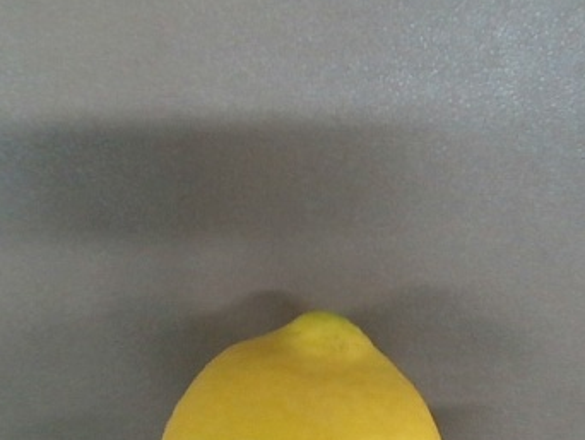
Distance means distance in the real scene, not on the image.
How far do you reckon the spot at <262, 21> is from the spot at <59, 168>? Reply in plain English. Just about 0.063 m.
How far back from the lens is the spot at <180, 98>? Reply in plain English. I'd estimate 0.167 m.
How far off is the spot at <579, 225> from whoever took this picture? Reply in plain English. About 0.162 m.
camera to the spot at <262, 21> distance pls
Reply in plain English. That's 0.162 m.
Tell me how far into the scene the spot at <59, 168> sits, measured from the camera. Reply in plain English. That's 0.172 m.
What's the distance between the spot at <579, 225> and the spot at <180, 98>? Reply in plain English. It comes to 0.104 m.
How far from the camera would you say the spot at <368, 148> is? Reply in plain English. Estimated at 0.164 m.
